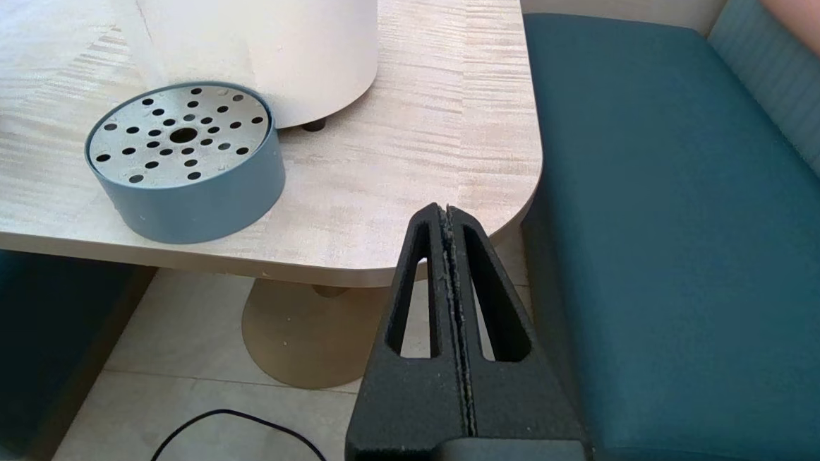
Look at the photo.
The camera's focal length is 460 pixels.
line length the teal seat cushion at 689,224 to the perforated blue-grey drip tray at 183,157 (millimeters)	775
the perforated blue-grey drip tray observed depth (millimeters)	290
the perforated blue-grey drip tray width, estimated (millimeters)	110
